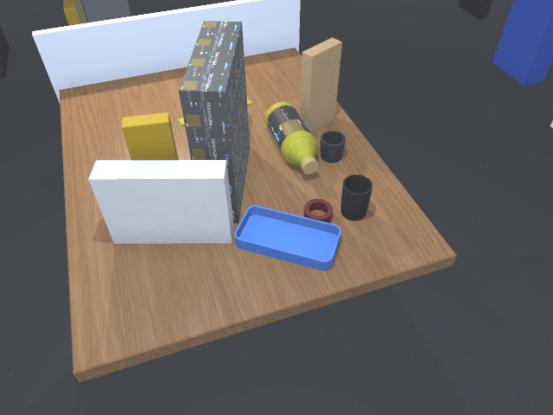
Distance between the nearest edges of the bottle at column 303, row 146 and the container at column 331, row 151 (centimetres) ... 1
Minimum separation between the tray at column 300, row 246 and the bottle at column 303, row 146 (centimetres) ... 10
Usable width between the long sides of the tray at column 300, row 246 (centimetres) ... 7
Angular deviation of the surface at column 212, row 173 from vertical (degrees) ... 89
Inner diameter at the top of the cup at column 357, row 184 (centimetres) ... 4
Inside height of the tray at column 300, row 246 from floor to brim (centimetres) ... 2
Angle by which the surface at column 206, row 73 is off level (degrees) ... 0
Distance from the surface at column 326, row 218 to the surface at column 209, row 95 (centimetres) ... 29
